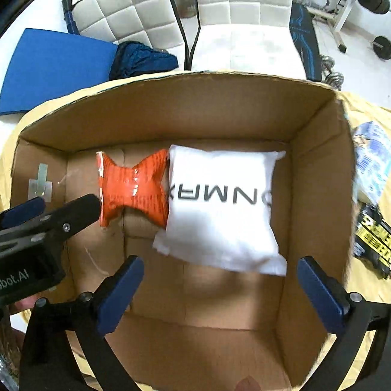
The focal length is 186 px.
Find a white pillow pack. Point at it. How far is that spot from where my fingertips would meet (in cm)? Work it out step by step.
Where the fingertips would meet: pixel (222, 255), depth ≈ 12.9 cm
White pillow pack: pixel (224, 207), depth ≈ 14.0 cm
Ahead = object depth - fingertip depth = 14.0 - 12.9 = 1.1 cm
Right of the fingertips ≈ 0.1 cm
Down from the fingertips ≈ -3.4 cm
Total distance = sqrt(ahead^2 + right^2 + down^2) = sqrt(1.1^2 + 0.1^2 + (-3.4)^2) = 3.6 cm
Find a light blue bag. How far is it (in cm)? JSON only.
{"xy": [374, 159], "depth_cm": 16.0}
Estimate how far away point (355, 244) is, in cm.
19.4
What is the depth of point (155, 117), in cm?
14.2
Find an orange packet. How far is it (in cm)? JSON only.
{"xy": [130, 186], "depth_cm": 16.4}
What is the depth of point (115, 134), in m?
0.168
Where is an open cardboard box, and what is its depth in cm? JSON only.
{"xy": [314, 168], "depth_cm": 13.5}
